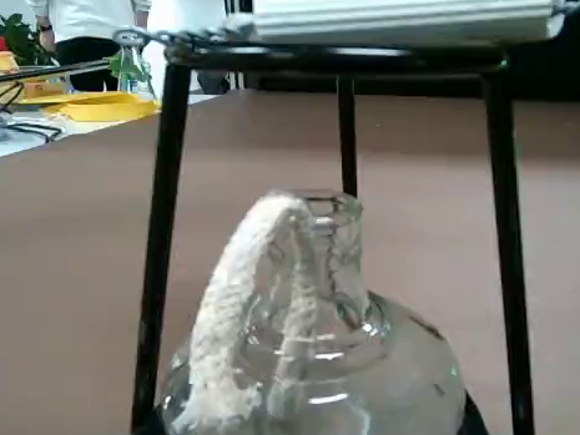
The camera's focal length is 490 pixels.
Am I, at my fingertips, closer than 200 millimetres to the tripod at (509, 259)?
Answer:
Yes
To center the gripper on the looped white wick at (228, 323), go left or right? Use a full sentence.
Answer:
The side of the gripper that the looped white wick at (228, 323) is on is the left.
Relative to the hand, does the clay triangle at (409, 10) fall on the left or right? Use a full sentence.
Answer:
For alignment with the clay triangle at (409, 10), the direction of travel is right.
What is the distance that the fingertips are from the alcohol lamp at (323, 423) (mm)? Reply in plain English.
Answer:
Straight-line range from the fingertips to the alcohol lamp at (323, 423): 53 millimetres.
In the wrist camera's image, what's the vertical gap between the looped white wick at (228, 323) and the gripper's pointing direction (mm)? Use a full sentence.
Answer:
In the tool frame, the up-or-down offset from the tool line to the looped white wick at (228, 323) is 39 millimetres up.
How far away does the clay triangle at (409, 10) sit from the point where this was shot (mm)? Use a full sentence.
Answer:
The clay triangle at (409, 10) lies at roughly 90 millimetres from the camera.
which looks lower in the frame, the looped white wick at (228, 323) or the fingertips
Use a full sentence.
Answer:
The fingertips are lower in the frame.
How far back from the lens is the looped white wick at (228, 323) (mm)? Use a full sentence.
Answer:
The z-distance from the camera to the looped white wick at (228, 323) is 105 millimetres.
